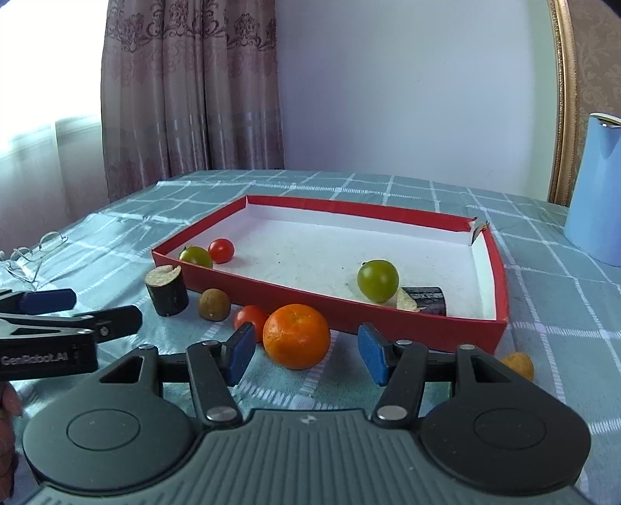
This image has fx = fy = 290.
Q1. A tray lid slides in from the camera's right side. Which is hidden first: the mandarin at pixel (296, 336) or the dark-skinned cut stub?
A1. the mandarin

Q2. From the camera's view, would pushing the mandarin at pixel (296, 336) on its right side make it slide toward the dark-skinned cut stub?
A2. yes

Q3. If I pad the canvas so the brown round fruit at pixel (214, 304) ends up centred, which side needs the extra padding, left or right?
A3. left

